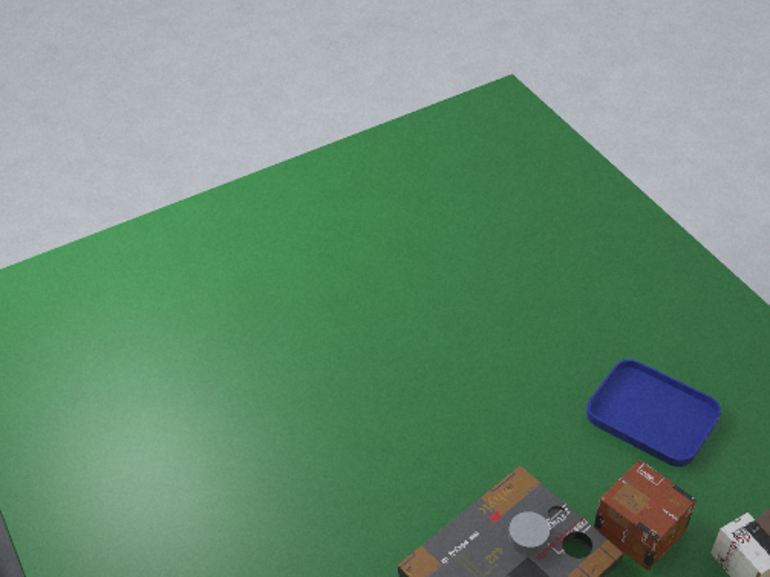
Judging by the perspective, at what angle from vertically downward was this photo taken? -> approximately 44°
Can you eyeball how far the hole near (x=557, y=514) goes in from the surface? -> approximately 0.7 centimetres
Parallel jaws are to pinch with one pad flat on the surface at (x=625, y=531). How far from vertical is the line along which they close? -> approximately 90°
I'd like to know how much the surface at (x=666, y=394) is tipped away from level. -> approximately 1°
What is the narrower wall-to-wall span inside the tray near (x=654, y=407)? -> approximately 11.0 centimetres
